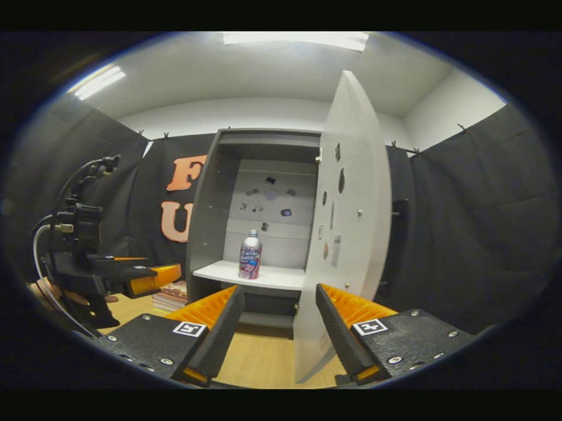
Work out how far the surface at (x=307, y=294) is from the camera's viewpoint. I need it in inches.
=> 16.4
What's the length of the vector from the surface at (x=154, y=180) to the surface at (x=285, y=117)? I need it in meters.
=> 1.133
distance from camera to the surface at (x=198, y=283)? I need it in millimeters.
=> 569
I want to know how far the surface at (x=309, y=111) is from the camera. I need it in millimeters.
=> 1305
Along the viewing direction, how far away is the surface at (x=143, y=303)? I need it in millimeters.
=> 553
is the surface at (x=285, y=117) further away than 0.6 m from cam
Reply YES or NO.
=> YES.
